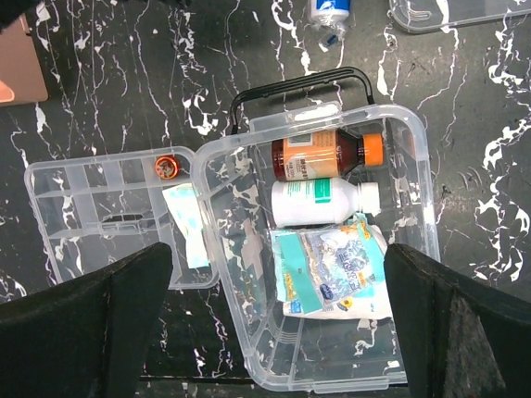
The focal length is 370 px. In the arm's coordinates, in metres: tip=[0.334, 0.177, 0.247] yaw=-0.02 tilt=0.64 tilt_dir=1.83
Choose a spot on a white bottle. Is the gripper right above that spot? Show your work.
White bottle: pixel (326, 200)
Going straight down, the gripper lands at: (324, 172)
Offset right in the picture ≈ 0.002 m
Offset up in the picture ≈ -0.025 m
Picture right, in the arm's axes = (cos(yaw), sin(yaw)) = (cos(-0.02), sin(-0.02)) = (1.000, -0.020)
Picture up, in the arm's axes = (-sin(yaw), cos(yaw)) = (0.020, 1.000)
Move = offset right × picture right + offset up × picture up = 0.002 × (1.000, -0.020) + (-0.025) × (0.020, 1.000) = (0.002, -0.025) m
Goal = tip + move = (0.334, 0.177) + (0.002, -0.025) = (0.336, 0.152) m
Length of the move = √(0.002² + (-0.025)²) = 0.025 m
Lined up (within 0.02 m)? 0.025 ≥ 0.02, so no
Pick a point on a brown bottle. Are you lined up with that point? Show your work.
Brown bottle: pixel (326, 154)
Going straight down, the gripper lands at: (324, 172)
Offset right in the picture ≈ 0.001 m
Offset up in the picture ≈ 0.017 m
Picture right, in the arm's axes = (cos(yaw), sin(yaw)) = (cos(-0.02), sin(-0.02)) = (1.000, -0.020)
Picture up, in the arm's axes = (-sin(yaw), cos(yaw)) = (0.020, 1.000)
Move = offset right × picture right + offset up × picture up = 0.001 × (1.000, -0.020) + 0.017 × (0.020, 1.000) = (0.001, 0.017) m
Goal = tip + move = (0.334, 0.177) + (0.001, 0.017) = (0.335, 0.194) m
Length of the move = √(0.001² + 0.017²) = 0.017 m
Lined up (within 0.02 m)? 0.017 < 0.02, so yes
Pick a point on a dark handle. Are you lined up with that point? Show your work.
Dark handle: pixel (335, 75)
Going straight down, the gripper lands at: (324, 172)
Offset right in the picture ≈ 0.008 m
Offset up in the picture ≈ 0.080 m
Picture right, in the arm's axes = (cos(yaw), sin(yaw)) = (cos(-0.02), sin(-0.02)) = (1.000, -0.020)
Picture up, in the arm's axes = (-sin(yaw), cos(yaw)) = (0.020, 1.000)
Move = offset right × picture right + offset up × picture up = 0.008 × (1.000, -0.020) + 0.080 × (0.020, 1.000) = (0.010, 0.080) m
Goal = tip + move = (0.334, 0.177) + (0.010, 0.080) = (0.344, 0.257) m
Length of the move = √(0.010² + 0.080²) = 0.081 m
Lined up (within 0.02 m)? 0.081 ≥ 0.02, so no
